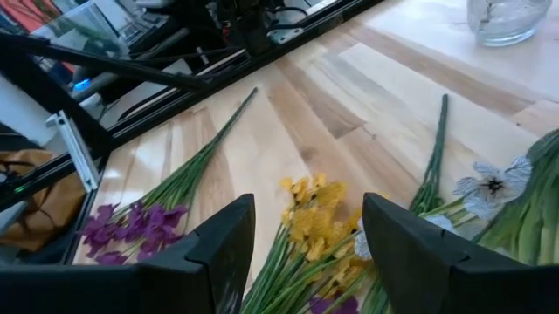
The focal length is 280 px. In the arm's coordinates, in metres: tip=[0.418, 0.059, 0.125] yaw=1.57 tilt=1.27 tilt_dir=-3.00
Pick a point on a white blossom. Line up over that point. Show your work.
White blossom: pixel (495, 184)
Where the gripper would land: below the picture
Error right in the picture ≈ 0.080 m
Error up in the picture ≈ 0.027 m
Picture right, in the arm's axes = (cos(yaw), sin(yaw)) = (cos(1.57), sin(1.57)) = (0.001, 1.000)
Picture up, in the arm's axes = (-sin(yaw), cos(yaw)) = (-1.000, 0.001)
Move = error right · picture right + error up · picture up = 0.080 · (0.001, 1.000) + 0.027 · (-1.000, 0.001) = (-0.027, 0.080) m
New position = tip + move = (0.418, 0.059) + (-0.027, 0.080) = (0.391, 0.139) m
Length of the move = √((-0.027)² + 0.080²) = 0.084 m
Lined up already (within 0.02 m)? 0.084 ≥ 0.02, so no
